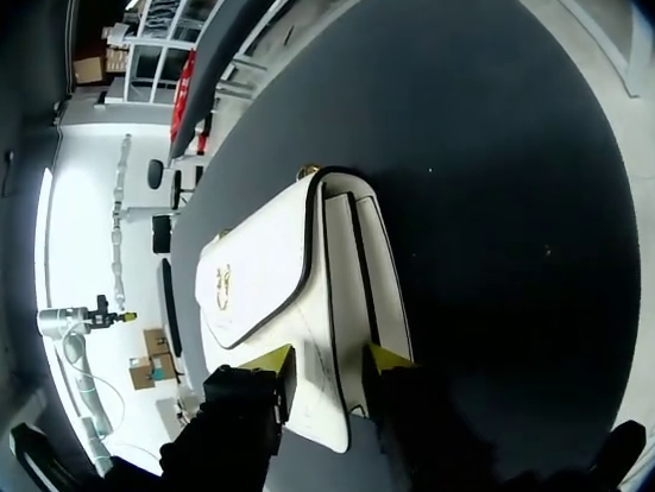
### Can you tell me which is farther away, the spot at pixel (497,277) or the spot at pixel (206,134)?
spot at pixel (206,134)

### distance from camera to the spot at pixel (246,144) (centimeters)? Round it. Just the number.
29

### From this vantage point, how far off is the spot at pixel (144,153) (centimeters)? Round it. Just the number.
269

